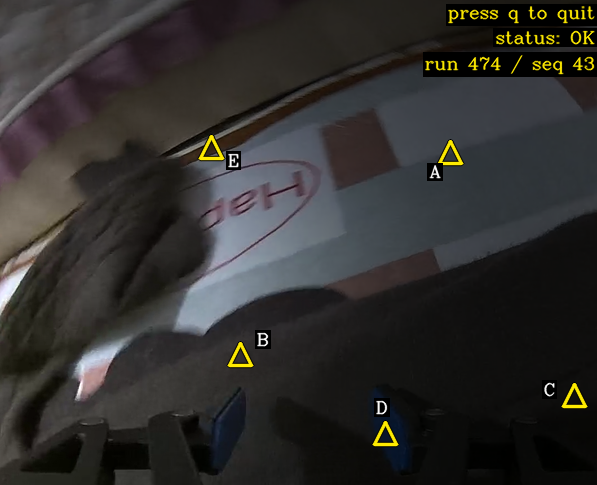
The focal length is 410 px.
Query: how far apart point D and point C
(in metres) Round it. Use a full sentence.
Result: The vector from point D to point C has a length of 0.08 m.
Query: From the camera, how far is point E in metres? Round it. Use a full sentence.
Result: From where the picture was taken, point E is about 0.34 m away.
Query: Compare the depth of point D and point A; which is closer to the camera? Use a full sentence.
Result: Between point D and point A, the one that comes first in depth is point D.
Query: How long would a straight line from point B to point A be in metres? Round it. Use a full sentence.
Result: The direct distance between point B and point A works out to 0.17 m.
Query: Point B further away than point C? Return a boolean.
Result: True
